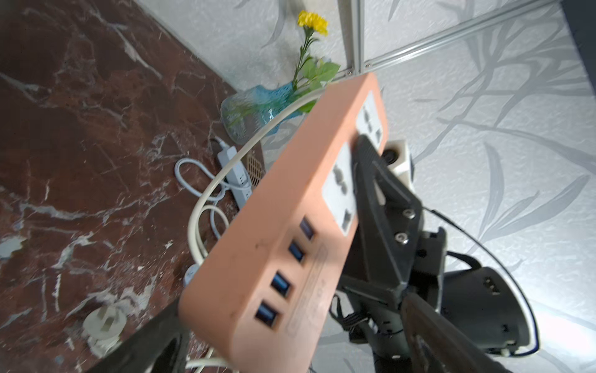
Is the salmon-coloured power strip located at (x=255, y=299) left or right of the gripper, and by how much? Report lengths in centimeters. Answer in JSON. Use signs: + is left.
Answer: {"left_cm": 1.3}
